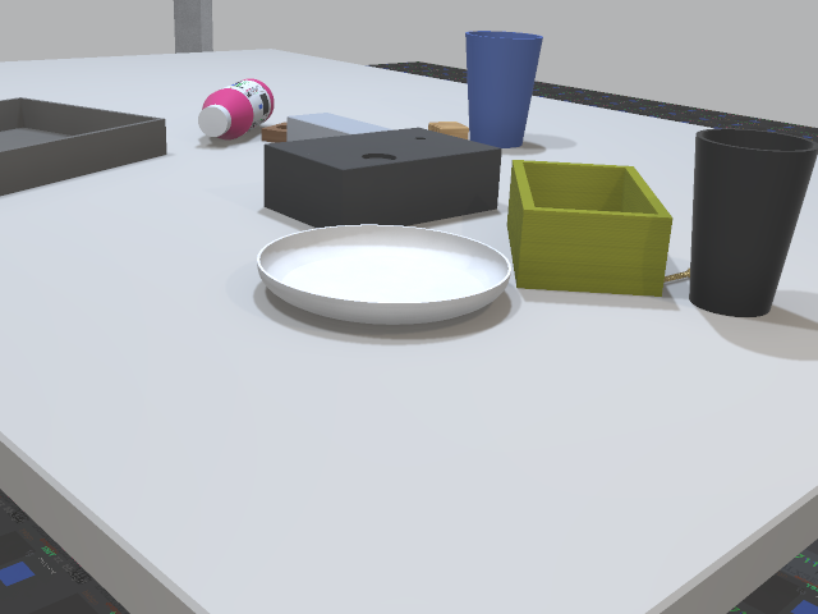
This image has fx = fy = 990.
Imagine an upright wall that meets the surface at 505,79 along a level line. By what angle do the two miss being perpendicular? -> 84°
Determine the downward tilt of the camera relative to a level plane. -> 20°
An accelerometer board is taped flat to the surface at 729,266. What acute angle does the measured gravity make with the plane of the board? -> 6°
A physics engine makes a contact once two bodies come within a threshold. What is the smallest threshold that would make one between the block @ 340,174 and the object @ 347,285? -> 0.04 metres
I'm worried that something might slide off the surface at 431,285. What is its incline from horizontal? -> 0°
